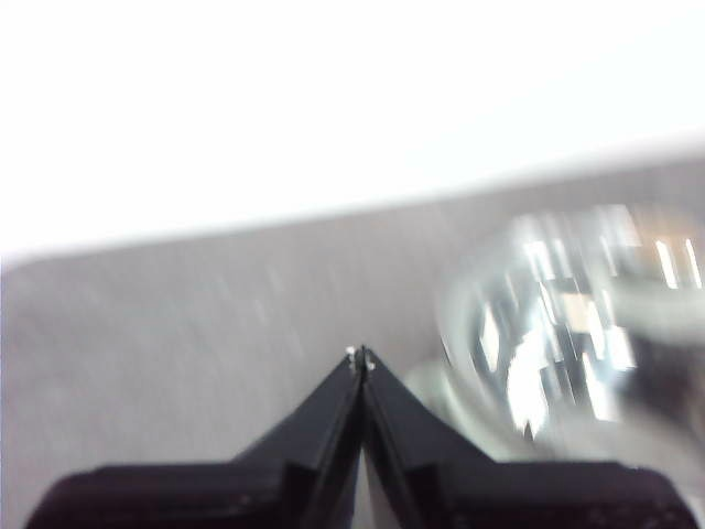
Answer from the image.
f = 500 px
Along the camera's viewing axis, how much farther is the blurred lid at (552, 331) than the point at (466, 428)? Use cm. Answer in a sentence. That's about 11.4 cm.
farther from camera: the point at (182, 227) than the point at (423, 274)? yes
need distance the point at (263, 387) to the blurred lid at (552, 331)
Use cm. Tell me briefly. Roughly 26.7 cm.
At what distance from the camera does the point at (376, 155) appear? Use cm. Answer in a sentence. It's about 79.8 cm away.
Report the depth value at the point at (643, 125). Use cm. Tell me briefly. 86.0 cm or so.
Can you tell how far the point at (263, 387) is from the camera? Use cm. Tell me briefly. Somewhere near 48.2 cm.
